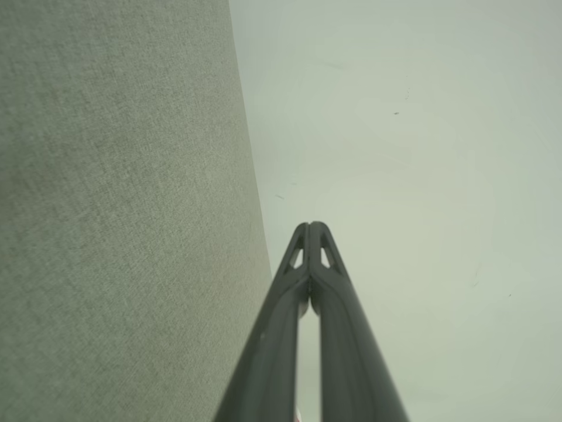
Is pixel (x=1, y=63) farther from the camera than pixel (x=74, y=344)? No.
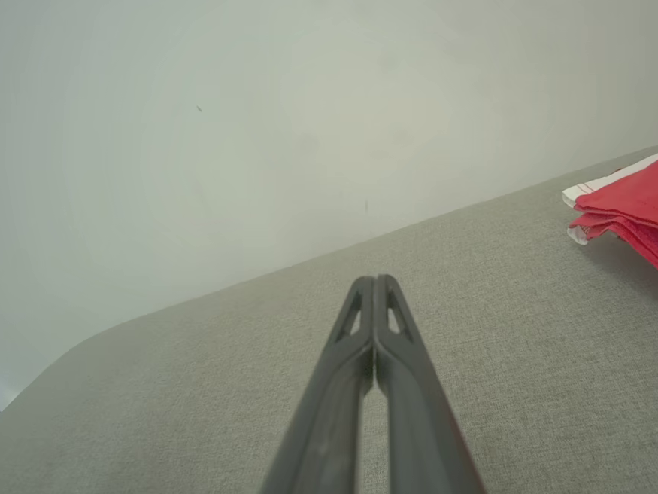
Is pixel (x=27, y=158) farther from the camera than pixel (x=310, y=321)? Yes.
